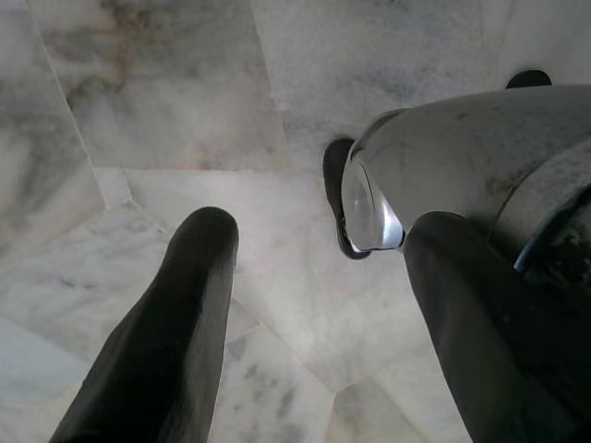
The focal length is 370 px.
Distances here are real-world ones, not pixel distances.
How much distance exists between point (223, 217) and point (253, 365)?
2.124 ft

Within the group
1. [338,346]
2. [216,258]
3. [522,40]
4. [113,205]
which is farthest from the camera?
[338,346]

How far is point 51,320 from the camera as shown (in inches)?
25.96

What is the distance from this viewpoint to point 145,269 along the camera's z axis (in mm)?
627

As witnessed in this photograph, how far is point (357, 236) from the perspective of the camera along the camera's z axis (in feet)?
1.018

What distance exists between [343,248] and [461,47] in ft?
1.106

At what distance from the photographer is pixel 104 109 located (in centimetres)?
54.7

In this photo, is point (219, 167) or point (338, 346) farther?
point (338, 346)

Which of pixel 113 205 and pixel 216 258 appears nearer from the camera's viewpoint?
pixel 216 258

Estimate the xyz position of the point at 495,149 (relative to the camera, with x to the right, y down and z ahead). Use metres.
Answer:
(0.056, -0.020, 0.103)

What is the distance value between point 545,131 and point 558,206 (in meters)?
0.025

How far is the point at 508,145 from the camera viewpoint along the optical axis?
101 mm

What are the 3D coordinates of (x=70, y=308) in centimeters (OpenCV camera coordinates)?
(-39.8, 15.3, 65.2)

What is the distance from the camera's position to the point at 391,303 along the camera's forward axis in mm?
642

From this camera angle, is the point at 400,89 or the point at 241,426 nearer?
the point at 400,89

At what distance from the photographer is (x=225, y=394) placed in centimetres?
70.9

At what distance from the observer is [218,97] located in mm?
541

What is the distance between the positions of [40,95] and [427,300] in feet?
2.104

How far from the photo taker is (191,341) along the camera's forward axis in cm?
6.2

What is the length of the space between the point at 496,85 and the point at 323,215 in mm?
315

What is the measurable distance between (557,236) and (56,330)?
0.786m

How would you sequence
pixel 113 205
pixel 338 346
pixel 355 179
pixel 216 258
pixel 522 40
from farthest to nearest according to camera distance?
pixel 338 346, pixel 113 205, pixel 522 40, pixel 355 179, pixel 216 258

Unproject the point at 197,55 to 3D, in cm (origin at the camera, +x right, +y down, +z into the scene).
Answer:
(-14.0, -23.6, 52.5)
